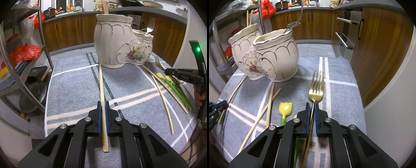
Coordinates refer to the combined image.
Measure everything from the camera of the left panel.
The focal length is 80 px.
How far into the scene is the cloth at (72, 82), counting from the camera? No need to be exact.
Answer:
163 mm
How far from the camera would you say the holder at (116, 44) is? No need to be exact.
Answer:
143 mm
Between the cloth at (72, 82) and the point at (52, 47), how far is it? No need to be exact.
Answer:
1567 mm
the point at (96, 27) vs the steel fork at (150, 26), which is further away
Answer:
the steel fork at (150, 26)
